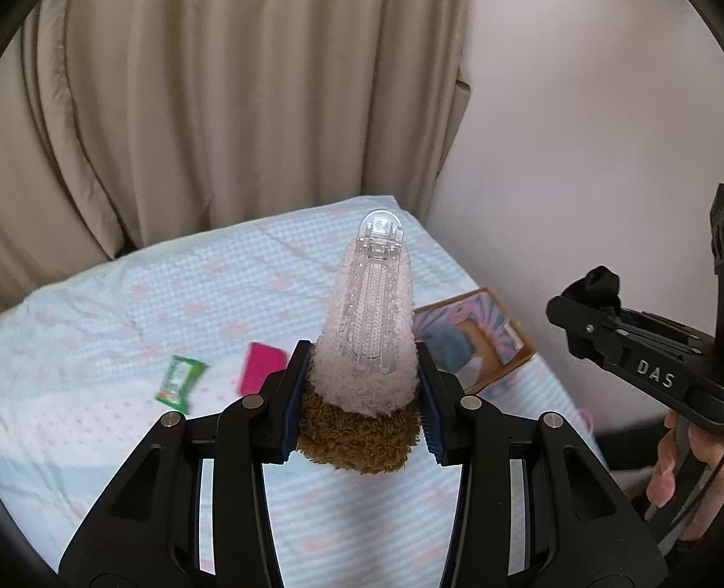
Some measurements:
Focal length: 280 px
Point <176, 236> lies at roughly 0.644 meters from the camera.
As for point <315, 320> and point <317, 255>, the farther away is point <317, 255>.
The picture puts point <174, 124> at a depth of 0.452 meters.
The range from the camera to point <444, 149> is 0.729 meters.
